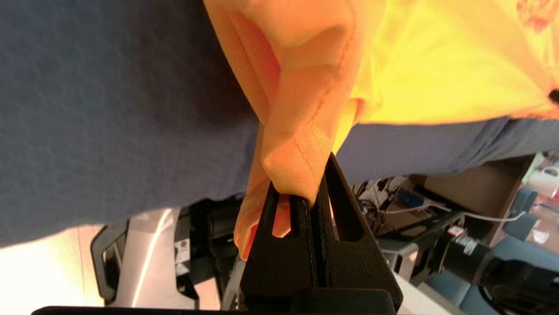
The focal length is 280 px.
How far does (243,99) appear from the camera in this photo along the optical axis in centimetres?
15.2

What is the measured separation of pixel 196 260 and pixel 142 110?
693mm

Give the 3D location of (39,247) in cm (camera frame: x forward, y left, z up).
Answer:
(65.2, 55.9, -19.8)

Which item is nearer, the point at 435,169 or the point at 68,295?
the point at 435,169

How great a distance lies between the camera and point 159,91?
0.12 metres

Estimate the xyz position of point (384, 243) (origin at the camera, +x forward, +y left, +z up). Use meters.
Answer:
(0.499, -0.185, -0.143)

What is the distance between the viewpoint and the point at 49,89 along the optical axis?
0.10 m

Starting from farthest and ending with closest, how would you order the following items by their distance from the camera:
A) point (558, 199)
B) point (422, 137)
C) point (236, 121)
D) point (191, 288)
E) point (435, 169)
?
point (558, 199)
point (191, 288)
point (435, 169)
point (422, 137)
point (236, 121)

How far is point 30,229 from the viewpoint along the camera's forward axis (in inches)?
5.73

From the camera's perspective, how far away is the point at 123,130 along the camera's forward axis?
127mm

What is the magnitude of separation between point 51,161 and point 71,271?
798mm

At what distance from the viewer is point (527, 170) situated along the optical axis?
3.432ft

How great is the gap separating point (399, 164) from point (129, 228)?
0.47 m

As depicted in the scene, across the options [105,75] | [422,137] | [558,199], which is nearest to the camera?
[105,75]

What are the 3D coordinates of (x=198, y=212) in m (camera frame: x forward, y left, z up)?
(0.633, 0.181, -0.113)

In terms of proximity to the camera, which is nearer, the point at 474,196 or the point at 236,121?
the point at 236,121

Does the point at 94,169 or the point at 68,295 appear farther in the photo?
the point at 68,295

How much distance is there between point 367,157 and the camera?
297 millimetres

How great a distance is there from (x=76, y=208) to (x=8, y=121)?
56 millimetres

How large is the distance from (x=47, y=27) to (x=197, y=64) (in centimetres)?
5.3

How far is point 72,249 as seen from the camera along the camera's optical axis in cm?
70.2

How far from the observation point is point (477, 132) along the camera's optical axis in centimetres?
40.0

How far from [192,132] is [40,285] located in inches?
32.81
